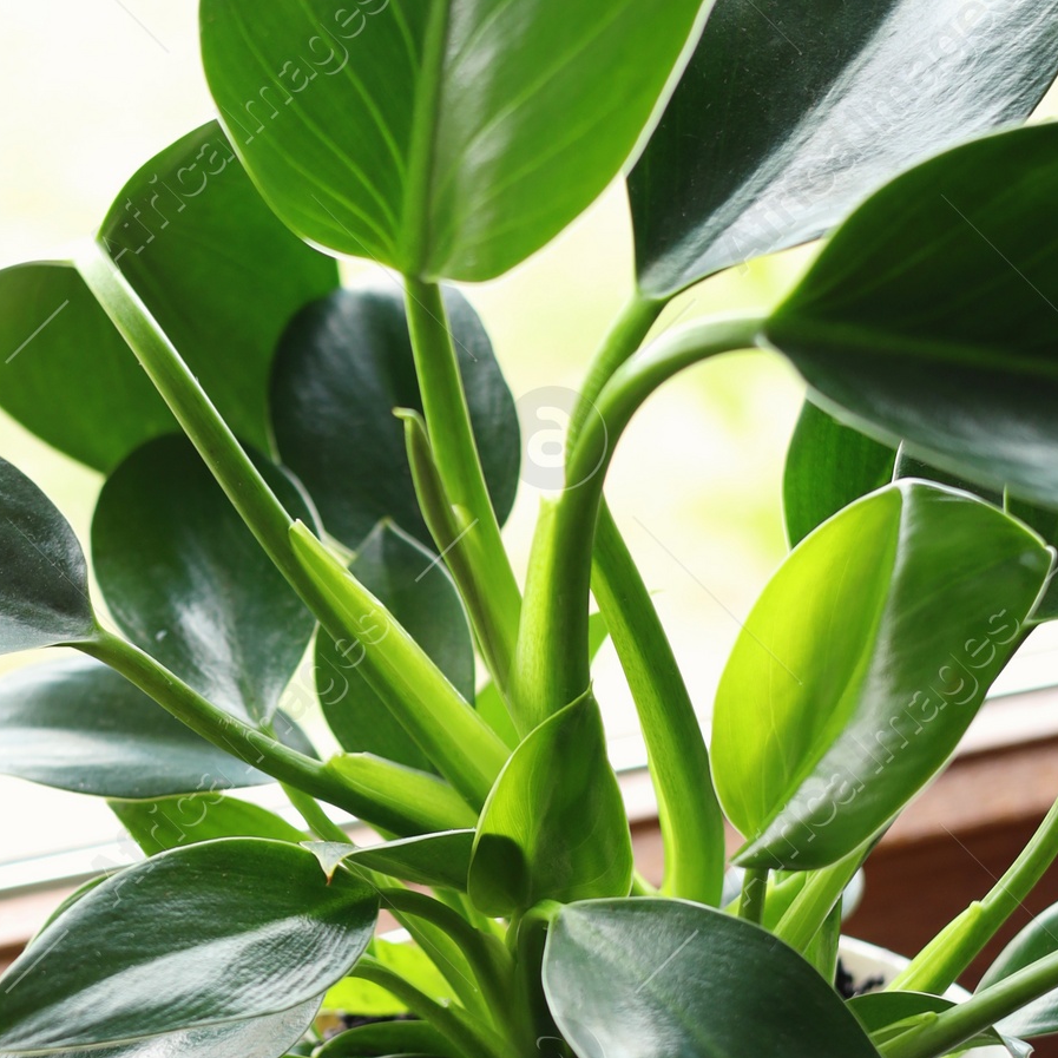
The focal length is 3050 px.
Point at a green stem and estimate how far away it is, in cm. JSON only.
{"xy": [307, 553], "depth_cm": 53.4}
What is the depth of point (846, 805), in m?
0.499
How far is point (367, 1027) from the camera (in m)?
0.572
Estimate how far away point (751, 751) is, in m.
0.521
